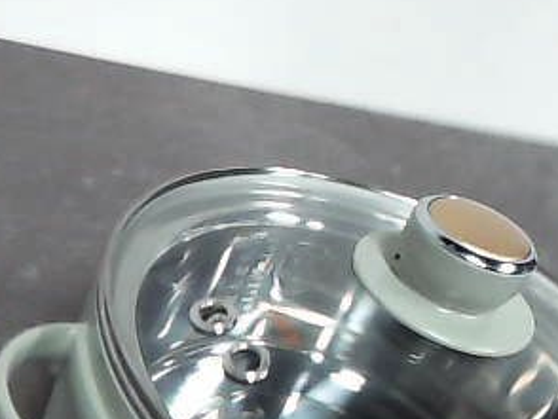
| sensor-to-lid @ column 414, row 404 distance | 0.409 m |
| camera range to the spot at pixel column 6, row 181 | 0.566 m |
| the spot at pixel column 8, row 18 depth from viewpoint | 0.740 m |
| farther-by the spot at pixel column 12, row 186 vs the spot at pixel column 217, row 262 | 0.192 m |
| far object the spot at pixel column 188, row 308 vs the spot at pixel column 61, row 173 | The spot at pixel column 61, row 173 |
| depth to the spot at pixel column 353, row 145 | 0.829 m |
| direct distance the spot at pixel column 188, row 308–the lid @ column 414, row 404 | 0.123 m |
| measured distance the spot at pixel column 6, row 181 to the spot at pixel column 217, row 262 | 0.252 m |
